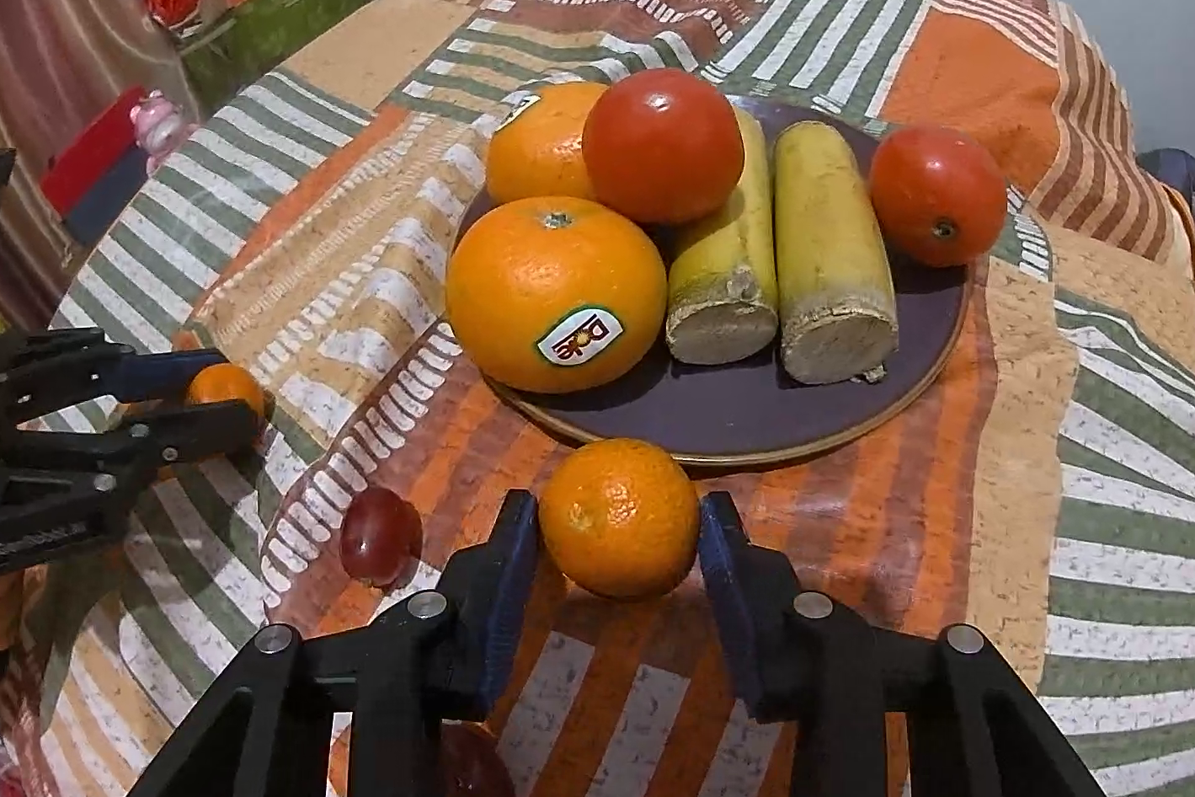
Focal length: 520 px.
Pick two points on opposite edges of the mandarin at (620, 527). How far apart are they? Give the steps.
Actual size ≈ 3.7 cm
Opposite edges: (620, 439), (620, 600)
Size in pixels = 600 - 439 = 161 px
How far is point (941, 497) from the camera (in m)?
0.118
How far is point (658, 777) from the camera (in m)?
0.092
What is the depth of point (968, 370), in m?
0.135
